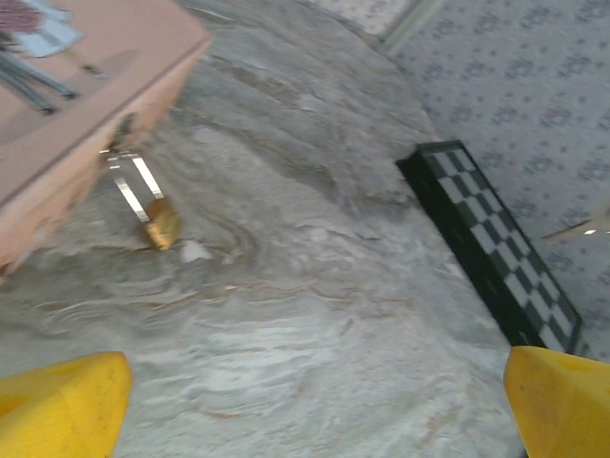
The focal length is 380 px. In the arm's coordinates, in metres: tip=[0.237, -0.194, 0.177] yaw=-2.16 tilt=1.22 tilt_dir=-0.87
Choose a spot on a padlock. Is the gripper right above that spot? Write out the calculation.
Padlock: pixel (160, 221)
Where the gripper would land: (129, 450)
Gap right in the picture ≈ -0.025 m (as if seen from straight overhead; perspective puts the point's pixel right of the landing spot)
Gap up in the picture ≈ 0.127 m
Picture right, in the arm's axes = (cos(yaw), sin(yaw)) = (cos(-2.16), sin(-2.16)) = (-0.556, -0.831)
Picture up, in the arm's axes = (-sin(yaw), cos(yaw)) = (0.831, -0.556)
Move = gap right × picture right + gap up × picture up = -0.025 × (-0.556, -0.831) + 0.127 × (0.831, -0.556) = (0.119, -0.050) m
New position = tip + move = (0.237, -0.194) + (0.119, -0.050) = (0.356, -0.244) m
Distance to move = √(0.119² + (-0.050)²) = 0.129 m
Lined up (within 0.02 m)? 0.129 ≥ 0.02, so no
